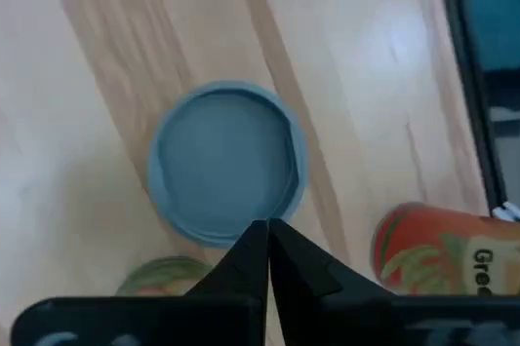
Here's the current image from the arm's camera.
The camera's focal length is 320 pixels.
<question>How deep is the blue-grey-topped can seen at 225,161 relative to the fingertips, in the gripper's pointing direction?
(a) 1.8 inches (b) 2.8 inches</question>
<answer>b</answer>
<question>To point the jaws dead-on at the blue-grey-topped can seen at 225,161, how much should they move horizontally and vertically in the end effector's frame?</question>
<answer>Left by 0.7 inches, then up by 0.2 inches.</answer>
